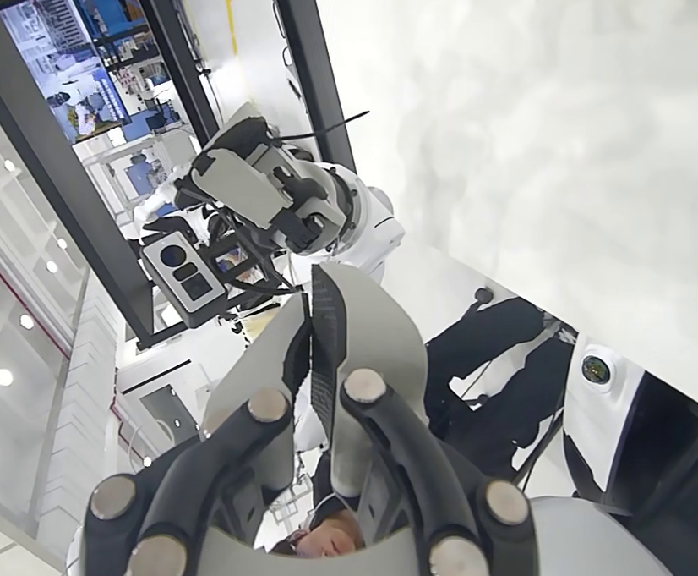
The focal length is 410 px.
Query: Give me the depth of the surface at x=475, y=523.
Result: 6.6 cm
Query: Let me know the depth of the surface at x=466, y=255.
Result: 45.1 cm
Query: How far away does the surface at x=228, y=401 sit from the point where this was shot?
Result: 8.8 cm
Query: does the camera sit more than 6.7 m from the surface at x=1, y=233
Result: Nope
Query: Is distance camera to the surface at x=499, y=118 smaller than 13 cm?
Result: Nope
